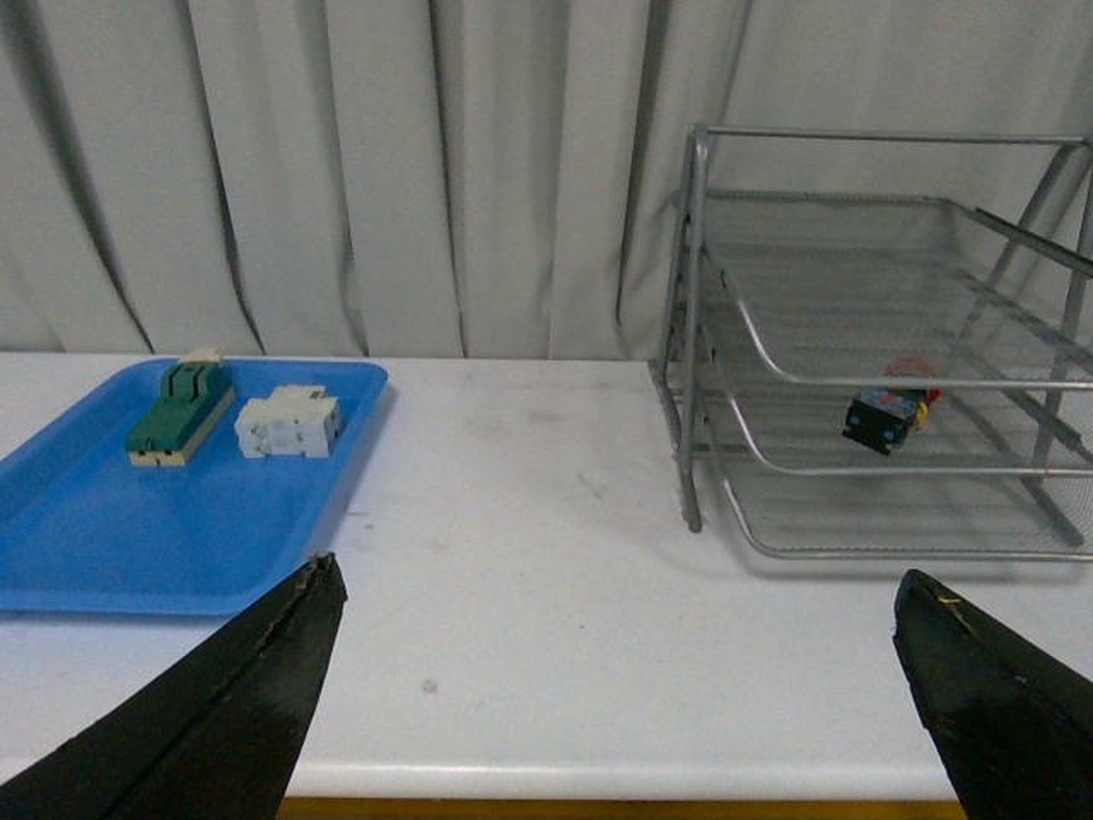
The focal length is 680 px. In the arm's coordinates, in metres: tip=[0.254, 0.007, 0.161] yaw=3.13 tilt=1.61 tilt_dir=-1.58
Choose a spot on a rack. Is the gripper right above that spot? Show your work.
Rack: pixel (692, 344)
Where the gripper would land: below the picture
Gap right in the picture: about 0.105 m
Gap up in the picture: about 0.400 m
Picture right, in the arm's axes = (cos(yaw), sin(yaw)) = (cos(3.13), sin(3.13)) = (-1.000, 0.012)
Picture up, in the arm's axes = (-sin(yaw), cos(yaw)) = (-0.012, -1.000)
Move = gap right * picture right + gap up * picture up = 0.105 * (-1.000, 0.012) + 0.400 * (-0.012, -1.000) = (-0.110, -0.399) m
New position = tip + move = (0.254, 0.007) + (-0.110, -0.399) = (0.144, -0.392) m
Distance to move = sqrt((-0.110)^2 + (-0.399)^2) = 0.414 m
Lined up (within 0.02 m)? 0.414 >= 0.02, so no
